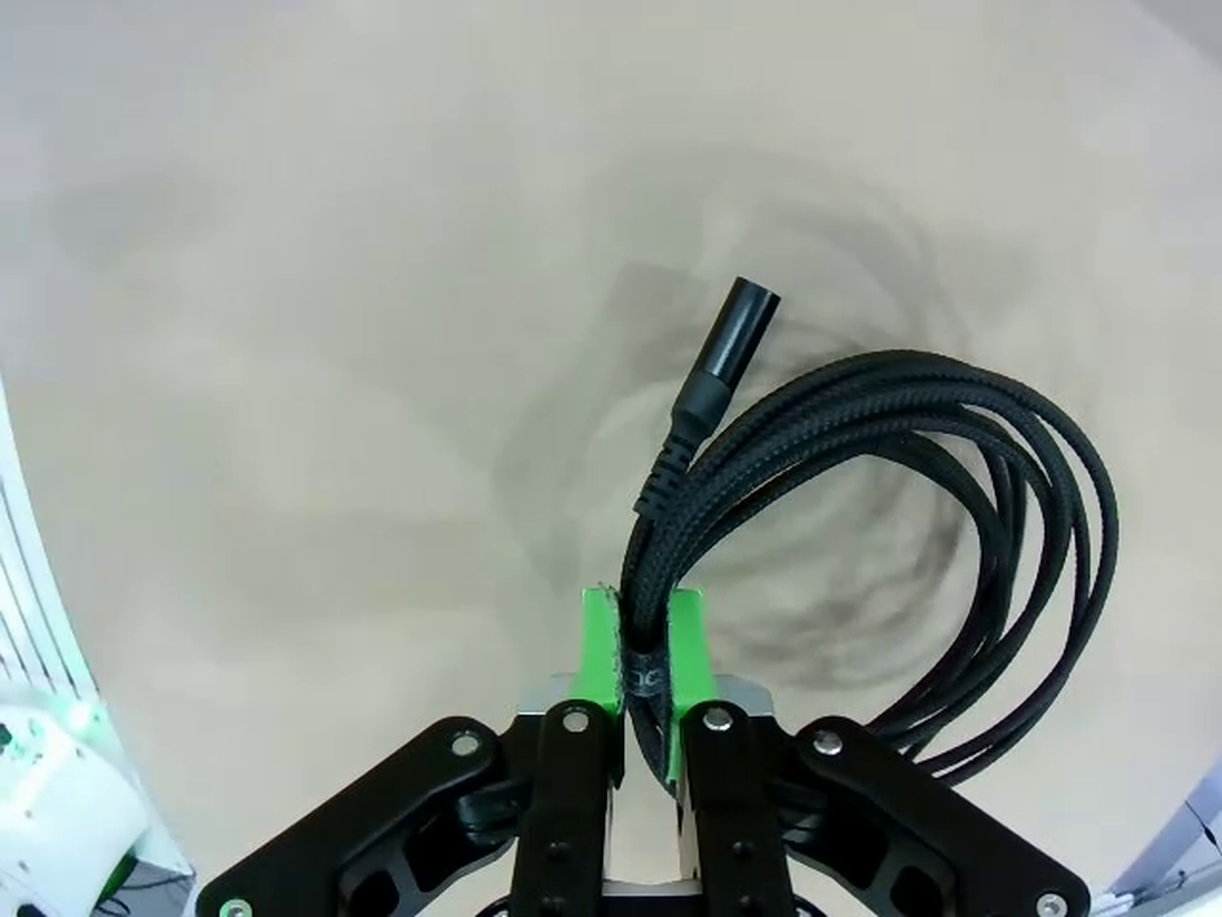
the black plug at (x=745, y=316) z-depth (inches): 5.2
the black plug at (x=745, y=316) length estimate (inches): 2.0
